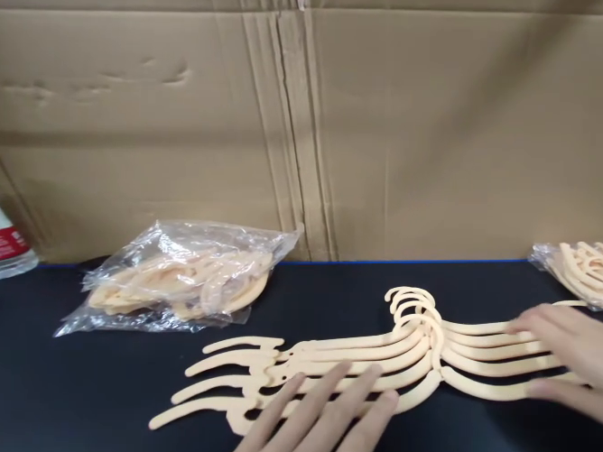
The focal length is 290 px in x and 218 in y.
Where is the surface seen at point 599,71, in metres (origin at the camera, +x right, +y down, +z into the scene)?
(0.339, -0.242, 0.234)

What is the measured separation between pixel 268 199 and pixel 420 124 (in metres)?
0.258

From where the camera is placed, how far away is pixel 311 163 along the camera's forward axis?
1.303 ft

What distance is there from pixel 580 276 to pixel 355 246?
1.069 feet

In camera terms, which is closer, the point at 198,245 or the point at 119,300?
the point at 119,300

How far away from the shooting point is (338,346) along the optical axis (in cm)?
29.9

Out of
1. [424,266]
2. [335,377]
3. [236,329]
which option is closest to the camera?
[335,377]

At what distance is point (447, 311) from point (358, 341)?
0.191 m

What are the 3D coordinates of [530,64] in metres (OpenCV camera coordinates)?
(0.254, -0.247, 0.252)

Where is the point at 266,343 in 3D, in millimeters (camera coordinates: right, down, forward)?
(-29, 157, 326)

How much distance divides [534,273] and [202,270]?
1.575 feet

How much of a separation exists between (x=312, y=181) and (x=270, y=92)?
153 mm

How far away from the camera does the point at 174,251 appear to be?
1.402 feet

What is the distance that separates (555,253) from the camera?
1.212 ft

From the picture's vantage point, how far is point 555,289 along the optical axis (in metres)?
0.334

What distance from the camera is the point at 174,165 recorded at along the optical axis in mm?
473

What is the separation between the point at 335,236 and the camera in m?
0.452

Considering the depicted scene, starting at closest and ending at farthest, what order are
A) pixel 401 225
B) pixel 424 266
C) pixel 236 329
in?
pixel 236 329 < pixel 401 225 < pixel 424 266

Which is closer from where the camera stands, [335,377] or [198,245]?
[335,377]

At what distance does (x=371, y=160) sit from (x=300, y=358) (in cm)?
30.4

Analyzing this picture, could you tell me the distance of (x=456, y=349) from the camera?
0.255 metres

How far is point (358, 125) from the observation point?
0.347m
